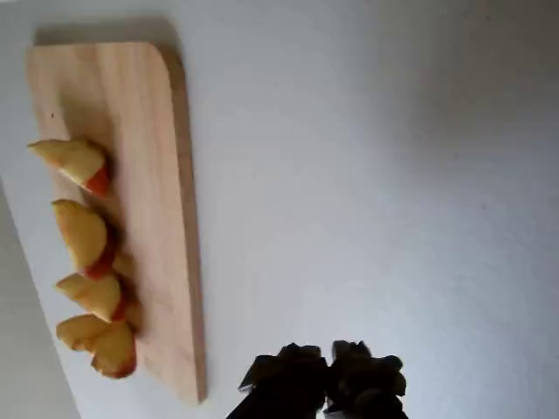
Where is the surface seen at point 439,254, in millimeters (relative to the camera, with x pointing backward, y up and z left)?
(-108, -9, -66)

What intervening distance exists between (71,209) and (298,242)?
0.151 m

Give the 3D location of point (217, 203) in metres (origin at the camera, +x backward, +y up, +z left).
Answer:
(-0.160, 0.014, 0.020)

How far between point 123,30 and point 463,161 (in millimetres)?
164

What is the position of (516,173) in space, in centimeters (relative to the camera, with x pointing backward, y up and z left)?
(-8.8, 1.6, -7.7)

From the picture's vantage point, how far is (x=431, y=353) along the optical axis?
12.4 centimetres

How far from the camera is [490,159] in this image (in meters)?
0.091

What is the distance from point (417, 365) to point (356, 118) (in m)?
0.105

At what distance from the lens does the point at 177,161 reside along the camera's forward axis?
0.506ft

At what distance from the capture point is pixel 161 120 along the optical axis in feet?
0.491

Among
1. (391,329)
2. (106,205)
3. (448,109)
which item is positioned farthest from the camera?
(106,205)

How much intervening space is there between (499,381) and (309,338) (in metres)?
0.078

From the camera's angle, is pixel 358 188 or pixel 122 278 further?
pixel 122 278

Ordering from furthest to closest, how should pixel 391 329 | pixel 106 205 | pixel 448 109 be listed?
1. pixel 106 205
2. pixel 391 329
3. pixel 448 109

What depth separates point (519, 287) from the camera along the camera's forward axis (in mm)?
98

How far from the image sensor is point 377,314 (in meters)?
0.131

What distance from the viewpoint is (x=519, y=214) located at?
0.092 m

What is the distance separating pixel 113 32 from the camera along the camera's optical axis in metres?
0.158

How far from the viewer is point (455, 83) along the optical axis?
89 millimetres

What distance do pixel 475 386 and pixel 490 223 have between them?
0.068 m

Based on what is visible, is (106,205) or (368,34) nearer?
(368,34)

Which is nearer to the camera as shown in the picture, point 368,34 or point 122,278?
point 368,34

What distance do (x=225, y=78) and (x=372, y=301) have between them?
11.5 centimetres
